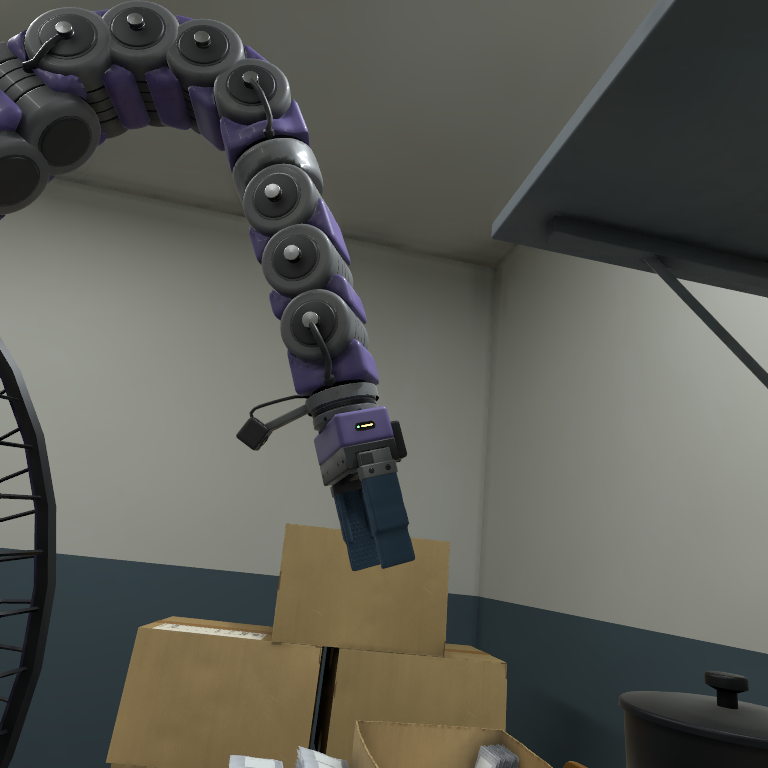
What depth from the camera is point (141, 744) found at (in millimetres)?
1204

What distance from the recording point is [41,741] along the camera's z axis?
79.03 inches

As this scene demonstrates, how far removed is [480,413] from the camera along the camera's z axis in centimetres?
266.3

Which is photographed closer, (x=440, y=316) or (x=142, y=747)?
(x=142, y=747)

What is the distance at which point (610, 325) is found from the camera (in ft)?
5.846

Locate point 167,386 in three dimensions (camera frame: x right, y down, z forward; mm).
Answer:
(-872, 10, 2404)

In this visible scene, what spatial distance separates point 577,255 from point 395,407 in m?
1.947

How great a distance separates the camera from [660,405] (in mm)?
1492

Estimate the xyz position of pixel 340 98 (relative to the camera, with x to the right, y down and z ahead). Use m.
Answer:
(-0.140, -0.921, 1.925)

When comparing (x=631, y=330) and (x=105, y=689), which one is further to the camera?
(x=105, y=689)

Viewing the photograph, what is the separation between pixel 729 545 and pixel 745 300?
51.3cm

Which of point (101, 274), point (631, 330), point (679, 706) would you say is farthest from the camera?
point (101, 274)

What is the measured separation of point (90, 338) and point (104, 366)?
131 millimetres

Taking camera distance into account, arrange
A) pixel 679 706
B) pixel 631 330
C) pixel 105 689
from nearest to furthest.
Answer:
pixel 679 706 < pixel 631 330 < pixel 105 689

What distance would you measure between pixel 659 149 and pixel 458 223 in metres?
2.112

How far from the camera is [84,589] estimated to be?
215.3 centimetres

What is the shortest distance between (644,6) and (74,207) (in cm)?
221.8

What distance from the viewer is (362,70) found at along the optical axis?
1807 millimetres

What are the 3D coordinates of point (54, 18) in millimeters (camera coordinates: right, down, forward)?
(-332, -368, 601)

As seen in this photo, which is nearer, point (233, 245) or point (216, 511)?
point (216, 511)

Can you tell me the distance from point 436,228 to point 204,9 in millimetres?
1242

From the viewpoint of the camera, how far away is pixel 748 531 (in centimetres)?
116.5

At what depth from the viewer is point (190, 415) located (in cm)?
239.3
